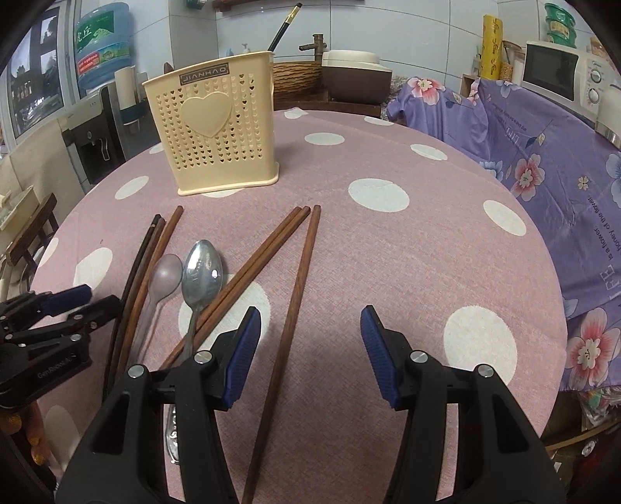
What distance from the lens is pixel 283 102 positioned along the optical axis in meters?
0.684

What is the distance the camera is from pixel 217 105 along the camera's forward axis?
19.4 centimetres

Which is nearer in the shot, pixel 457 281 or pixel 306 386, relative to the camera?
pixel 306 386

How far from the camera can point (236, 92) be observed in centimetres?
18.8

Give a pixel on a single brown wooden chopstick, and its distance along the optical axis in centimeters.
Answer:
(298,287), 16.7 centimeters

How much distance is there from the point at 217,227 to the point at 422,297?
0.191 metres

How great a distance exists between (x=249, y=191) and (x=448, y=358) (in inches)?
9.92

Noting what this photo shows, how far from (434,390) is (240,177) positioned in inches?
10.65

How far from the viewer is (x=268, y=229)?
0.214 meters

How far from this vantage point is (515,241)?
0.650 feet

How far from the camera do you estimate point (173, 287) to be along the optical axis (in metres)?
0.162

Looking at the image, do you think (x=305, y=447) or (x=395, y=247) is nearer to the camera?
(x=305, y=447)

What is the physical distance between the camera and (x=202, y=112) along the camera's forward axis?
7.71 inches

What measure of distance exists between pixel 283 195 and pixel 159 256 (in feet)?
0.471

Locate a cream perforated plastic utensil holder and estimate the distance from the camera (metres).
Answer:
[218, 128], 0.213 metres

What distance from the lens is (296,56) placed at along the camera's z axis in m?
0.884

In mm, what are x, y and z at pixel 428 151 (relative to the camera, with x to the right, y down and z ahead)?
(209, -176, 360)

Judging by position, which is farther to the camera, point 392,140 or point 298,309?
point 392,140

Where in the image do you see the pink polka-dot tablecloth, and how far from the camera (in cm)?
(388,271), 17.7 cm

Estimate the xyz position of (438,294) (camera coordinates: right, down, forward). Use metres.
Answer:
(0.096, 0.033, 0.160)
